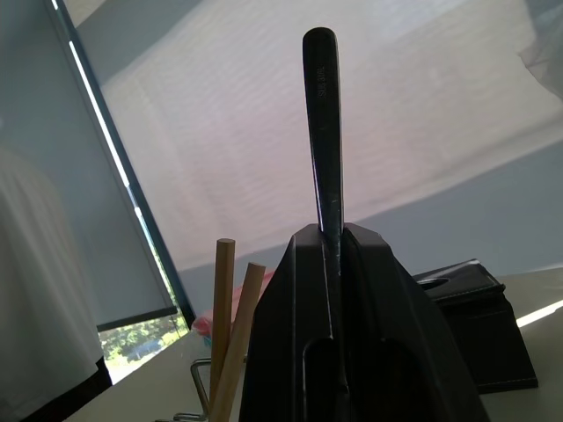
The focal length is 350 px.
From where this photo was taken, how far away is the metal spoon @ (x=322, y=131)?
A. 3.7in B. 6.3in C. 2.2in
A
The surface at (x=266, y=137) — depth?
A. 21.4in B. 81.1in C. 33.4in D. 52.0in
C
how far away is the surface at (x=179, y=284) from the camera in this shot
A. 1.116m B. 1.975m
A
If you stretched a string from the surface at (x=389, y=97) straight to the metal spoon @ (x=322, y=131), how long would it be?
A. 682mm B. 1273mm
A
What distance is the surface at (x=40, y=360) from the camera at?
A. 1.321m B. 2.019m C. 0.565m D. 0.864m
D
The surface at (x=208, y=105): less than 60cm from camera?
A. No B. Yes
A
